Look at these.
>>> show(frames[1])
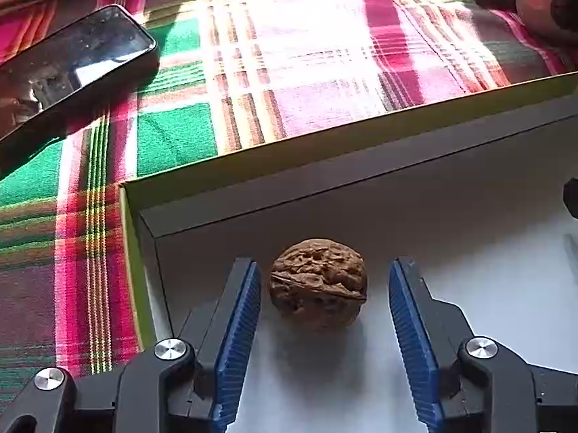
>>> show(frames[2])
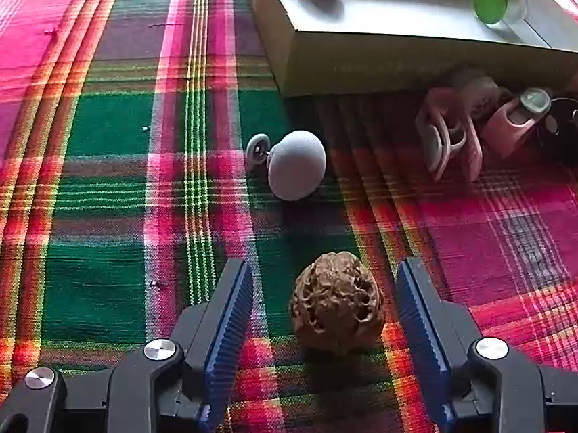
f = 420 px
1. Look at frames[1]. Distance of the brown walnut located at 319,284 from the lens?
4.5 in
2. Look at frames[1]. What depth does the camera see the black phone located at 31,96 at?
6.9 in
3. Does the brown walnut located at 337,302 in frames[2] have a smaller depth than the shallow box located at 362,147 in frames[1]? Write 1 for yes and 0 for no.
1
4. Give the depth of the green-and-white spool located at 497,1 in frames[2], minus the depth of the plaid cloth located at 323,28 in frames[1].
1.8 in
